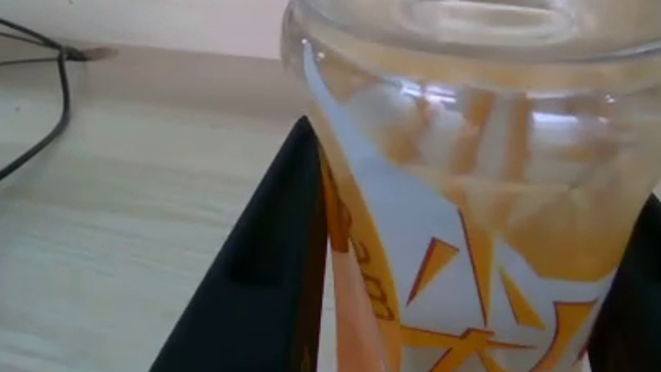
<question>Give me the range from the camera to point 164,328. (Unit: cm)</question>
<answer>25.6</answer>
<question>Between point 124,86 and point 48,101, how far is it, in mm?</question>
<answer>61</answer>
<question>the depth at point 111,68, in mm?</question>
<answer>565</answer>
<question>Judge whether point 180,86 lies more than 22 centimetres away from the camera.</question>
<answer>yes</answer>
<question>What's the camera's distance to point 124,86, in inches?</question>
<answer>20.5</answer>
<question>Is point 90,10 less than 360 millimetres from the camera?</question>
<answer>no</answer>
